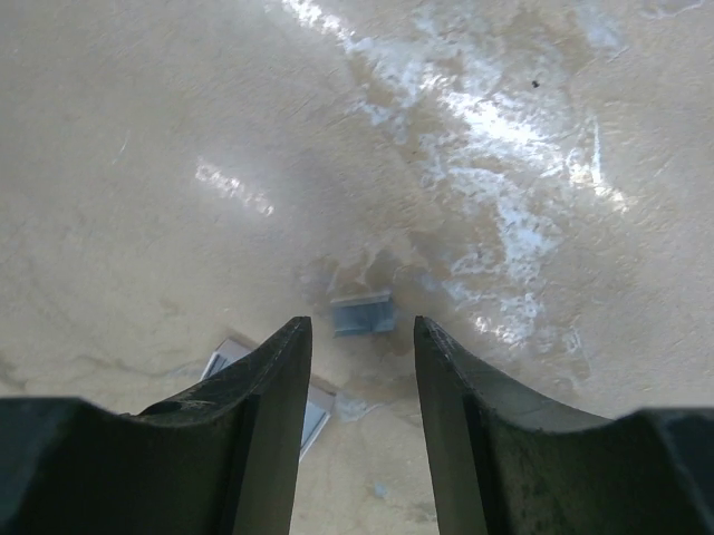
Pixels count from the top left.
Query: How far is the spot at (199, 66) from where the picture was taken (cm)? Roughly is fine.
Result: Around 16 cm.
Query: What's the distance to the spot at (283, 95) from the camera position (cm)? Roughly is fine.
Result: Close to 16 cm.
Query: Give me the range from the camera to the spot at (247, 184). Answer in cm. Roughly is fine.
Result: 17 cm.
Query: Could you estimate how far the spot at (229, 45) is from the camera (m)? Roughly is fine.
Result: The camera is 0.15 m from the spot at (229, 45).
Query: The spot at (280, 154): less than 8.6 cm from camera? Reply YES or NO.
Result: NO.
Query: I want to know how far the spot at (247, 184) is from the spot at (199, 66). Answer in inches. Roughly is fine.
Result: roughly 2 in
